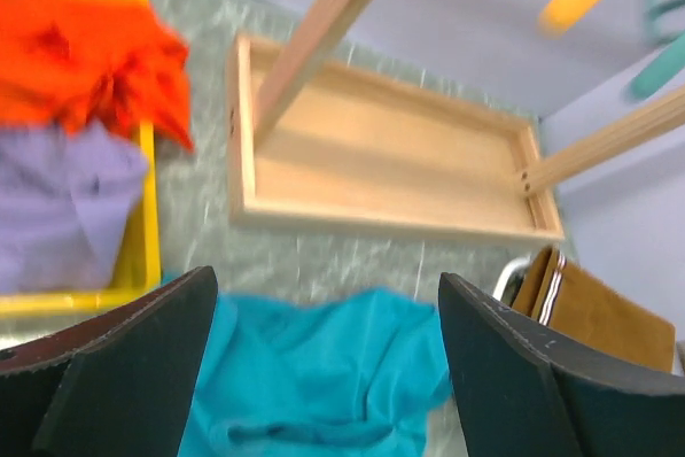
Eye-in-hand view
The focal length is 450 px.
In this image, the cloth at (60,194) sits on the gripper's left.
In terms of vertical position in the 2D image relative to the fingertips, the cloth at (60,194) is further up.
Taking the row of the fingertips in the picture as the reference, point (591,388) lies below it.
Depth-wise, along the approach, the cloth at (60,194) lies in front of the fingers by 0.154 metres.
